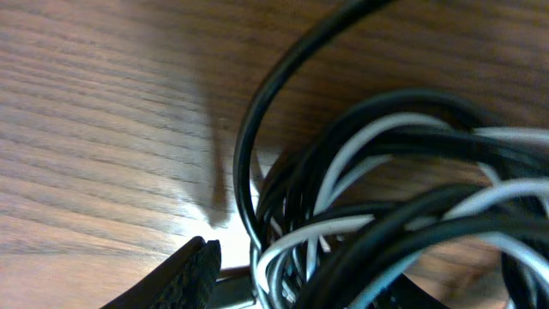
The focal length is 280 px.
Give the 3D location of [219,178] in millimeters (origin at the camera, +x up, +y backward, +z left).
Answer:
(-8, -96, 20)

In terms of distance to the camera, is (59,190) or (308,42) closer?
(308,42)

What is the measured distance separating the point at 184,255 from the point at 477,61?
0.10 metres

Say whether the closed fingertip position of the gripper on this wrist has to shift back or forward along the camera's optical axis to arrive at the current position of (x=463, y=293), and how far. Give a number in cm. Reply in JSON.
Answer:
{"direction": "forward", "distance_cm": 1.9}

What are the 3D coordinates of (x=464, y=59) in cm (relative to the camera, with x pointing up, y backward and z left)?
(2.7, -7.7, -5.3)

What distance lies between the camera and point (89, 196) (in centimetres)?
10.2

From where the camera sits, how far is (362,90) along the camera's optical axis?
0.269ft

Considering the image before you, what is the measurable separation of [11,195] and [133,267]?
0.171ft

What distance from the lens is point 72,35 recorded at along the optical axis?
7.9 centimetres

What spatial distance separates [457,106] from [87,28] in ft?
0.36

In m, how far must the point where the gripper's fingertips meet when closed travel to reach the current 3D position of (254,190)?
0.02

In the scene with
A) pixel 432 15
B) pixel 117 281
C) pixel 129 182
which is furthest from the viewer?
pixel 117 281

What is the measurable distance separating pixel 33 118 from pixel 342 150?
0.326 feet

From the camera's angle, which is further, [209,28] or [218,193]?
[218,193]

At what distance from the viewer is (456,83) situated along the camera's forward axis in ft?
0.26

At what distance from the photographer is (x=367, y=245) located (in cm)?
6.3

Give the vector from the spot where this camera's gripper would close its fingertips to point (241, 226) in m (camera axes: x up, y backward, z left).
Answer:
(0.007, -0.009, 0.012)

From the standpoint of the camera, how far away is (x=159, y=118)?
0.290 ft

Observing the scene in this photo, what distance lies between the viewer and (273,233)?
0.303ft

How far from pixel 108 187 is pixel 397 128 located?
99 millimetres

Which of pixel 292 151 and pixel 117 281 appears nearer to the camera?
pixel 292 151

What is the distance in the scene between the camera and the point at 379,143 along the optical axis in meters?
0.08

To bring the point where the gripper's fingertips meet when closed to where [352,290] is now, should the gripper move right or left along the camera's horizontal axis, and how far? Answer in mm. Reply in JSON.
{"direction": "right", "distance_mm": 18}

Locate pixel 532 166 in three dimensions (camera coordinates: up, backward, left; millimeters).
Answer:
(-3, -76, -71)

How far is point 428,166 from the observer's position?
0.09 metres

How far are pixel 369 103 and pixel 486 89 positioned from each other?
3.5cm

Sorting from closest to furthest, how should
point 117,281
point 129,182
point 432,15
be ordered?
point 432,15 → point 129,182 → point 117,281
